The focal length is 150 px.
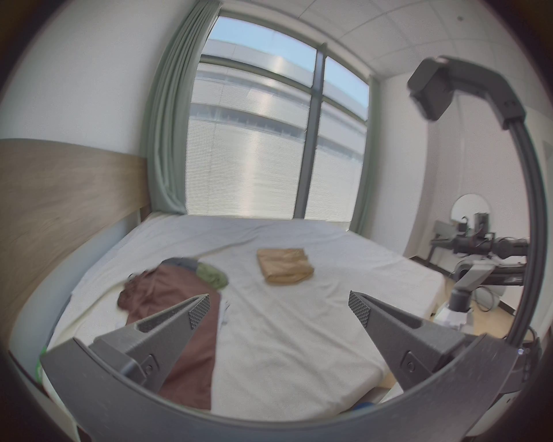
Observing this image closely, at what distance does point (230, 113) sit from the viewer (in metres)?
1.236

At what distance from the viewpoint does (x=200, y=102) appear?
1.076 metres

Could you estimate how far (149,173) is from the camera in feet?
3.151

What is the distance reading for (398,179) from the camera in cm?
165.4

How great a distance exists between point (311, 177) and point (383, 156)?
1.258 meters

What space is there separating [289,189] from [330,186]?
59.6cm

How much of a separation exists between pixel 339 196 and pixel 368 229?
0.716m

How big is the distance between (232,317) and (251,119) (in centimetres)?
164.5

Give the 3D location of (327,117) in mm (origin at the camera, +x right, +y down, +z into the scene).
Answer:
(677, -1374, 1667)

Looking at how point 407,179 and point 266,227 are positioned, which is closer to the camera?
point 266,227

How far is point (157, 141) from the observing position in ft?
2.915

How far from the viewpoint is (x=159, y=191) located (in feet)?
3.326

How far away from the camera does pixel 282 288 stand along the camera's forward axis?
0.549 meters

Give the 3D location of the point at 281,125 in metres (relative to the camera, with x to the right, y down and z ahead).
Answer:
(0.058, -1.082, 1.501)

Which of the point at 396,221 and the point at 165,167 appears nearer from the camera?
the point at 165,167

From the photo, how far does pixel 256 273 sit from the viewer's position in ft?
2.003

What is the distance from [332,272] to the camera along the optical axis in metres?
0.694

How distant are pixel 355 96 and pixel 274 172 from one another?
189.0 centimetres

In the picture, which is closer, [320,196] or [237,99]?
[237,99]

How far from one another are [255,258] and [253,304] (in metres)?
0.292

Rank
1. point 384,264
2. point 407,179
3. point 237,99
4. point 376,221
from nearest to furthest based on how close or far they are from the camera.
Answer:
point 384,264 < point 237,99 < point 407,179 < point 376,221

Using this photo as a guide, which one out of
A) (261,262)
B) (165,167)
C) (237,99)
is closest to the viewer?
(261,262)

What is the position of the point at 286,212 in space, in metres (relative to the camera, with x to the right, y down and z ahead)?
(0.129, -0.108, 1.856)
